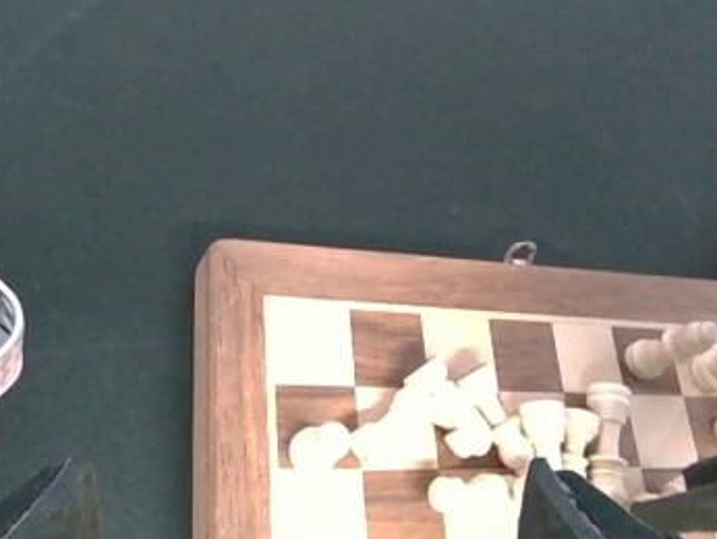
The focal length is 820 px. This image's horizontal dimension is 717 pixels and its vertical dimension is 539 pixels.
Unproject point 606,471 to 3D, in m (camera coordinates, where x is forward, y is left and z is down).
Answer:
(0.316, -0.093, 0.076)

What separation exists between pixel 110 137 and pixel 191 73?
5.1 cm

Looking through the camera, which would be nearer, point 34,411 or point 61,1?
point 34,411

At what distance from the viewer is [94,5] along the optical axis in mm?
347

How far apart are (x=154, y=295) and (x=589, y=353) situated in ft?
0.596

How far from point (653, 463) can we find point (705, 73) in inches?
10.43

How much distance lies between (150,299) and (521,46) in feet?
0.825

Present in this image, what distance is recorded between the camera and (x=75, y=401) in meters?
0.285

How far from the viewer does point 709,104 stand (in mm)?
485

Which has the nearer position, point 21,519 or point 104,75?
point 21,519

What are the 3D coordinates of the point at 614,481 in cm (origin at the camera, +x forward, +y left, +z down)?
(31.6, -9.6, 8.0)

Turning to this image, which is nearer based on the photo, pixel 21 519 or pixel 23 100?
pixel 21 519

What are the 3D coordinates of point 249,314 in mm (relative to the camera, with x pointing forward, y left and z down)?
(296, 40, 16)

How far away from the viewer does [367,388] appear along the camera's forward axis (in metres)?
0.303

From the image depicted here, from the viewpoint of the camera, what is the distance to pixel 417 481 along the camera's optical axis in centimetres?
29.8

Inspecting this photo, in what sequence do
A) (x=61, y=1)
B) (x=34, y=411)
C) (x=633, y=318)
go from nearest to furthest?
(x=34, y=411), (x=61, y=1), (x=633, y=318)

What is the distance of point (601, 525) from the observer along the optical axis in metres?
0.078

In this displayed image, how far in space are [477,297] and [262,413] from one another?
10.6 centimetres

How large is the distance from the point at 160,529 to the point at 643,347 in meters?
0.208

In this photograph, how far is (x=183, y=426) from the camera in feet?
0.972

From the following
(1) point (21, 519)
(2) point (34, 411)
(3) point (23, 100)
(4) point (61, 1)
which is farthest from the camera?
(4) point (61, 1)

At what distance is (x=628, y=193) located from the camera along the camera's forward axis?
43.0 centimetres

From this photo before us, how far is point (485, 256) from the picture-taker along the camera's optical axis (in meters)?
0.378
